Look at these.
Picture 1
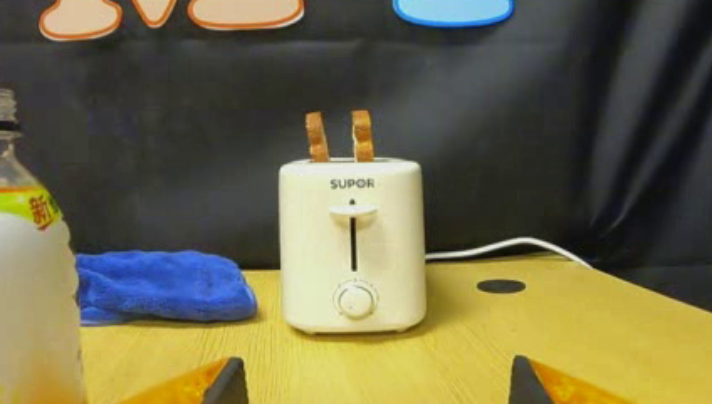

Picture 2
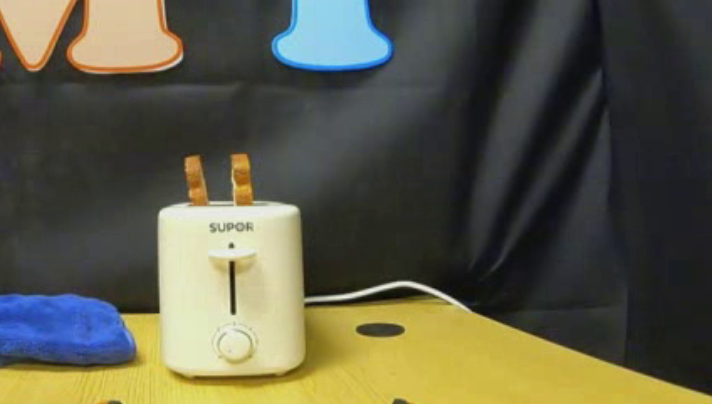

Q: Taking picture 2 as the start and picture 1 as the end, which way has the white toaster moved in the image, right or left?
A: Right
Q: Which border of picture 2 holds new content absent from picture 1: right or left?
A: Right
